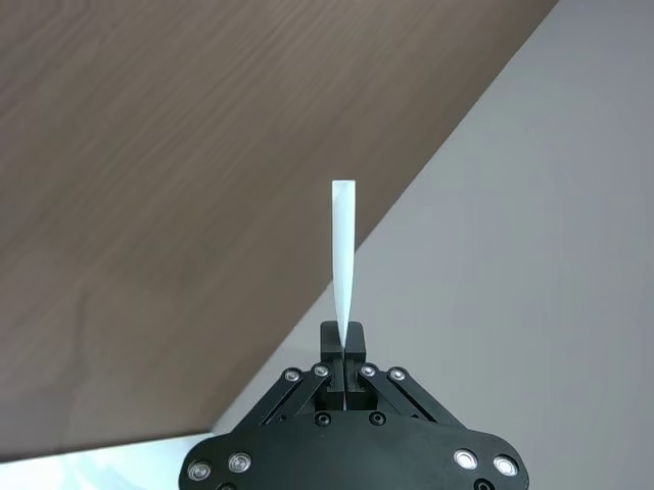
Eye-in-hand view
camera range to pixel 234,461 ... 11.6 cm
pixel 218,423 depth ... 71.9 cm
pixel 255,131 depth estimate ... 37.9 cm
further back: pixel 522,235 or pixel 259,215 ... Pixel 522,235
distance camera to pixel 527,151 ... 60.3 cm
